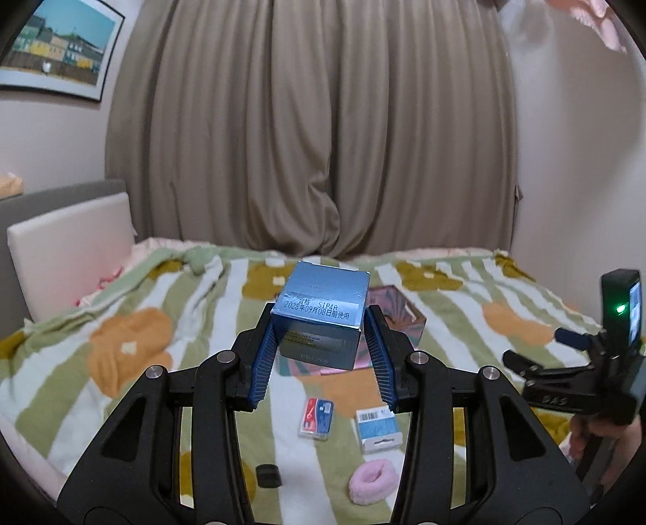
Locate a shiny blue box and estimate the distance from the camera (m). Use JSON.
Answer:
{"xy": [323, 313], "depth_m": 0.099}

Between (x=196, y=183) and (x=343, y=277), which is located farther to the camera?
(x=196, y=183)

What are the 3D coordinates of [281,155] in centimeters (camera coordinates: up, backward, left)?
(37.3, -95.3, 16.8)

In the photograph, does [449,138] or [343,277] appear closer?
[343,277]

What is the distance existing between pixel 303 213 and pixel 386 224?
405 mm

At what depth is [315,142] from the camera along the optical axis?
94.0 cm

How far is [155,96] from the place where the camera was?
866 millimetres

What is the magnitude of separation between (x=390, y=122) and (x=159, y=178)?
1140mm

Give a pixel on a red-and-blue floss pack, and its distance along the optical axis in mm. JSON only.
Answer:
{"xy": [317, 418], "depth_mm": 363}

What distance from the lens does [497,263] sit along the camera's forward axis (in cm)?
106.3

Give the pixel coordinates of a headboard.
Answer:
[68,250]

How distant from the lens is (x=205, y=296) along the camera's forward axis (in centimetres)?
71.1

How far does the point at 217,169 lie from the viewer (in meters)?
1.03

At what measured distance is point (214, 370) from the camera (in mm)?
69

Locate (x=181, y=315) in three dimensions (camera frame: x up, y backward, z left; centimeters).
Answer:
(-18.4, -59.1, 39.0)

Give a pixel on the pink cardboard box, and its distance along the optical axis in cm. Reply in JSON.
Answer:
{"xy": [397, 309], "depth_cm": 64.3}

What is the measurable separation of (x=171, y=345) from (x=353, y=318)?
626mm

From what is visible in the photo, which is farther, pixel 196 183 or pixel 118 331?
pixel 196 183

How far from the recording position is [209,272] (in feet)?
2.81

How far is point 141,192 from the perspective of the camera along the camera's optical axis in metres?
1.01

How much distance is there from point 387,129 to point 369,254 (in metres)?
0.61
